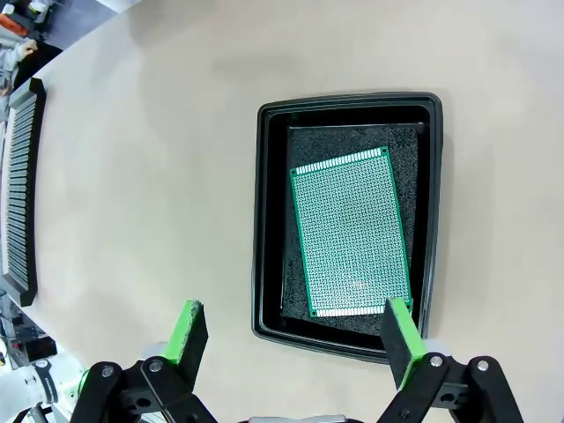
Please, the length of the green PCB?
119 mm
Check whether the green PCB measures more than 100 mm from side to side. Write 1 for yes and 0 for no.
0
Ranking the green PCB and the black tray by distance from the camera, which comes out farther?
the green PCB
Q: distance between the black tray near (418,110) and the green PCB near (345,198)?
83 mm
